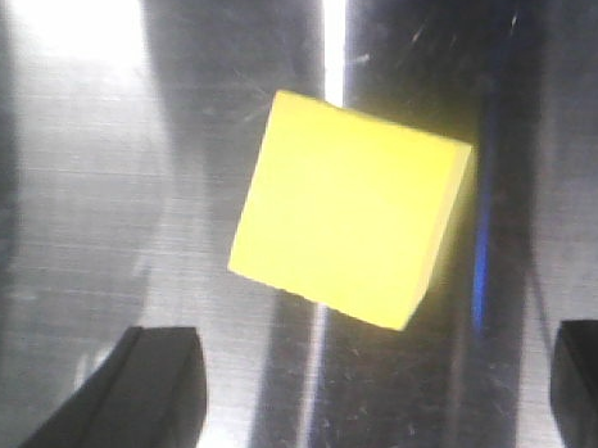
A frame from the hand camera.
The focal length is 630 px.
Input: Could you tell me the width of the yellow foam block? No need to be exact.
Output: about 6cm
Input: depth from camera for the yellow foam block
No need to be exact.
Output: about 19cm
